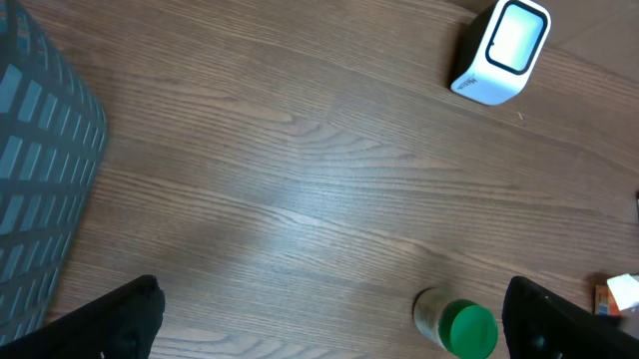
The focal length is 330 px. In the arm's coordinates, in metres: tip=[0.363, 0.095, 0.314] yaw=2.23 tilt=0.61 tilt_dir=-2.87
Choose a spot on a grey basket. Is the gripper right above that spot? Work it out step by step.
Grey basket: at (52, 113)
Where the gripper would land: (254, 232)
Offset right in the picture ≈ -0.151 m
Offset up in the picture ≈ 0.092 m
Picture right, in the arm's axes = (cos(yaw), sin(yaw)) = (cos(2.23), sin(2.23)) = (-0.612, 0.790)
Picture up, in the arm's axes = (-sin(yaw), cos(yaw)) = (-0.790, -0.612)
Move = offset right * picture right + offset up * picture up = -0.151 * (-0.612, 0.790) + 0.092 * (-0.790, -0.612) = (0.020, -0.176) m
Goal = tip + move = (0.363, 0.095) + (0.020, -0.176) = (0.383, -0.081) m
Length of the move = sqrt(0.020^2 + (-0.176)^2) = 0.177 m
Lined up (within 0.02 m)? 0.177 >= 0.02, so no
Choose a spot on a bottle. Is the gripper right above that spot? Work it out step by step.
Bottle: at (455, 322)
Where the gripper would land: (254, 232)
Offset right in the picture ≈ 0.223 m
Offset up in the picture ≈ -0.099 m
Picture right, in the arm's axes = (cos(yaw), sin(yaw)) = (cos(2.23), sin(2.23)) = (-0.612, 0.790)
Picture up, in the arm's axes = (-sin(yaw), cos(yaw)) = (-0.790, -0.612)
Move = offset right * picture right + offset up * picture up = 0.223 * (-0.612, 0.790) + (-0.099) * (-0.790, -0.612) = (-0.058, 0.237) m
Goal = tip + move = (0.363, 0.095) + (-0.058, 0.237) = (0.305, 0.332) m
Length of the move = sqrt((-0.058)^2 + 0.237^2) = 0.244 m
Lined up (within 0.02 m)? 0.244 >= 0.02, so no
